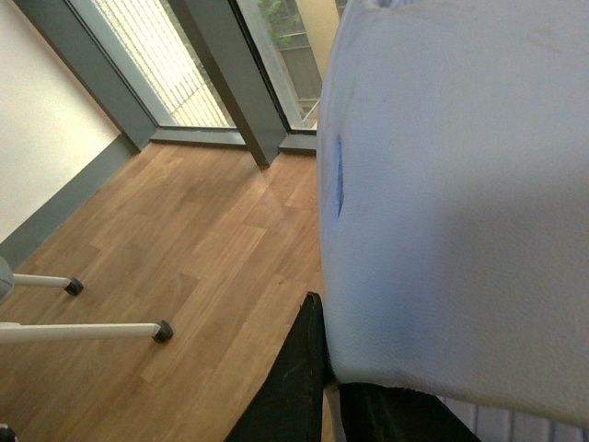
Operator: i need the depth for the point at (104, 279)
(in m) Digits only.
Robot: 1.211
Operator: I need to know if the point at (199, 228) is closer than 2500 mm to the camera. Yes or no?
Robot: yes
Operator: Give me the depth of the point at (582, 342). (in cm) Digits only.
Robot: 6.2
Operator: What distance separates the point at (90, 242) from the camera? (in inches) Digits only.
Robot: 55.1
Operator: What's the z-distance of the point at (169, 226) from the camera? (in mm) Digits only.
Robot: 1294
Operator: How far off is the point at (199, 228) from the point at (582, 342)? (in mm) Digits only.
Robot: 1221
